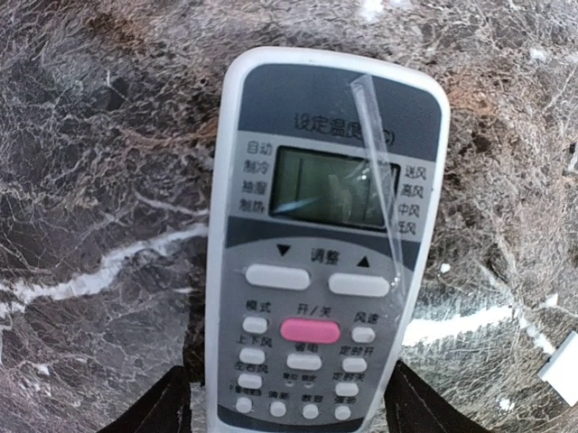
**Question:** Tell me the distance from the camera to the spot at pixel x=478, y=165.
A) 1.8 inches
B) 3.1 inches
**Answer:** B) 3.1 inches

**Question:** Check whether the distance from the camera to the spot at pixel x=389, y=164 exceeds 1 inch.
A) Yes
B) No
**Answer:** A) Yes

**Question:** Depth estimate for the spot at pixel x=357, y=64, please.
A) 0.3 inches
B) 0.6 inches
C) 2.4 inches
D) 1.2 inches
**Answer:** C) 2.4 inches

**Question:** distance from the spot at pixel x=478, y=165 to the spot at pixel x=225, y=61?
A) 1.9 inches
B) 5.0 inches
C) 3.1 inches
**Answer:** C) 3.1 inches

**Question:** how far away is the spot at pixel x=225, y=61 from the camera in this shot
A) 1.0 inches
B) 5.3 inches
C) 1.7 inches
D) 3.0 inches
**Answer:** D) 3.0 inches

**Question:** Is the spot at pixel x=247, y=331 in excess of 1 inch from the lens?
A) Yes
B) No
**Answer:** A) Yes

